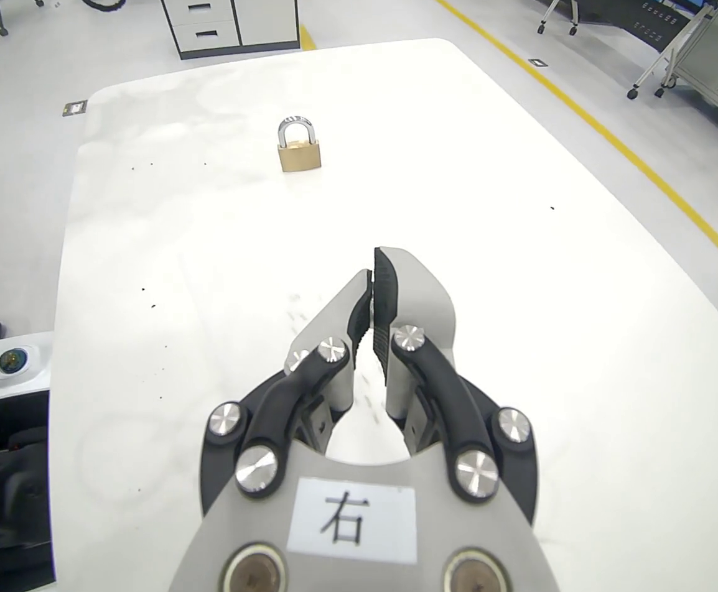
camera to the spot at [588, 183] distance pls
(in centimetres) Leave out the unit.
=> 34
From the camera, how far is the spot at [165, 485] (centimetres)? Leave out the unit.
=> 20
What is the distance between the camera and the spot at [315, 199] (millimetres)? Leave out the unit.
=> 311
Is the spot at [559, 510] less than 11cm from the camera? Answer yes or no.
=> no
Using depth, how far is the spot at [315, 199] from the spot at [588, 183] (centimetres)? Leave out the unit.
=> 33
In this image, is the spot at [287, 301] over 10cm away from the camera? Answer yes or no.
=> yes
